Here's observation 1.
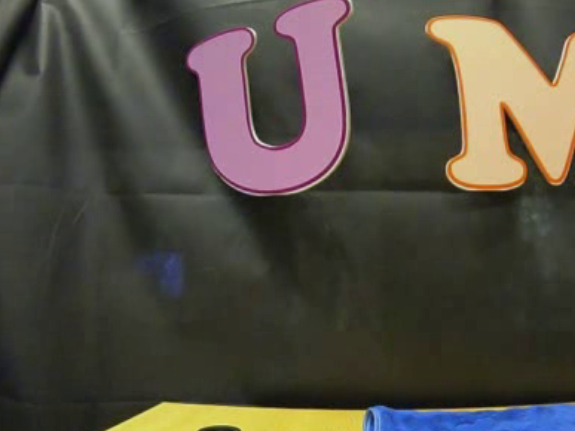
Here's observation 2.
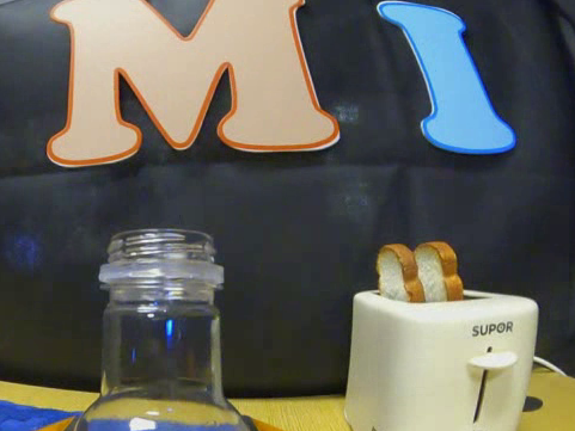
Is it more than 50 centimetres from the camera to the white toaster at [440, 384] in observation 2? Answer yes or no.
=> No.
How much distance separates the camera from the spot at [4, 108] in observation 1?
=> About 63.7 centimetres.
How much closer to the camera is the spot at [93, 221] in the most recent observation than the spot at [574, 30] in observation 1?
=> 18.7 centimetres.
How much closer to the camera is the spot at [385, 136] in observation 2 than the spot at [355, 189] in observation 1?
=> 16.3 centimetres.
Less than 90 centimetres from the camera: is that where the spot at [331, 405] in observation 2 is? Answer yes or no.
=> Yes.
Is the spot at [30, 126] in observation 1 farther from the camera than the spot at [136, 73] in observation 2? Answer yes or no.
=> Yes.
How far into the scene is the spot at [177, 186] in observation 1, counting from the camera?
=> About 70.1 centimetres.
